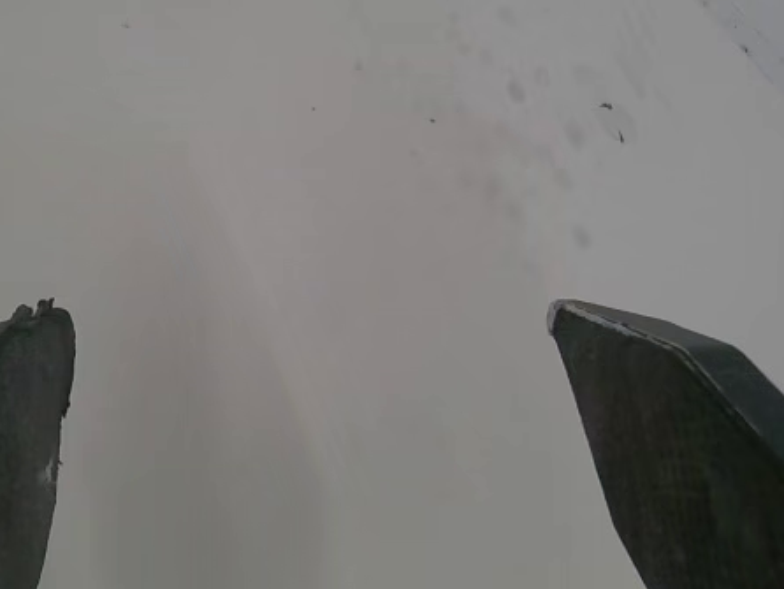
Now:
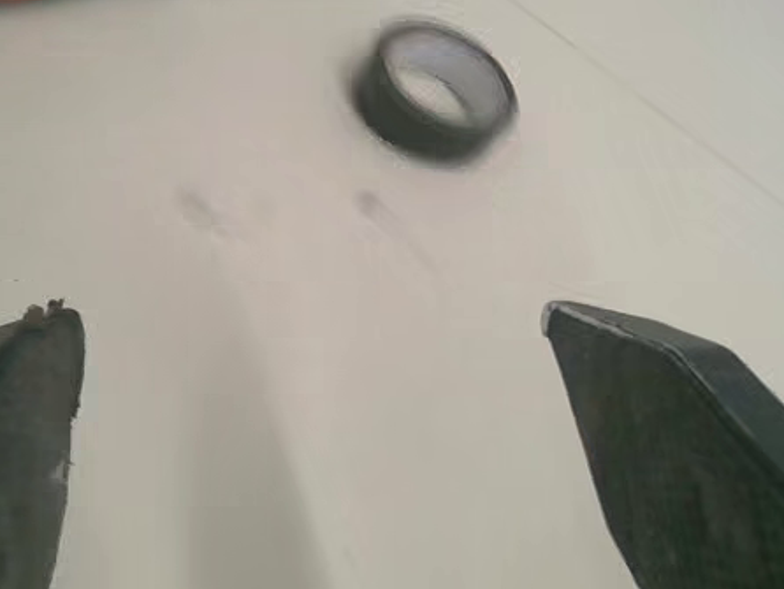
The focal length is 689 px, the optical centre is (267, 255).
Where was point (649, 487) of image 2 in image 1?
on the gripper
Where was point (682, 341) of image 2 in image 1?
on the gripper
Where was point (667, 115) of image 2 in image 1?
out of view
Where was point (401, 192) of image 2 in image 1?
out of view
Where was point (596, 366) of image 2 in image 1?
on the gripper
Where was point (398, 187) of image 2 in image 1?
out of view
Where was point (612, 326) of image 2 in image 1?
on the gripper
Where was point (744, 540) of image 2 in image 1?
on the gripper
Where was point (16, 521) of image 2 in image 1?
on the gripper
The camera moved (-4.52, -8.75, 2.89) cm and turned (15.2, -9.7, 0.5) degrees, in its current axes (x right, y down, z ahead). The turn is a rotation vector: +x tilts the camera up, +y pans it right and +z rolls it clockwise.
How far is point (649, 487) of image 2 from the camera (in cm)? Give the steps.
In image 1: it moves with the camera, so can't triangulate
Estimated depth ≈ 7.3 cm
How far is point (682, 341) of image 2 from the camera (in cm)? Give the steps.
In image 1: it moves with the camera, so can't triangulate
Estimated depth ≈ 7.2 cm
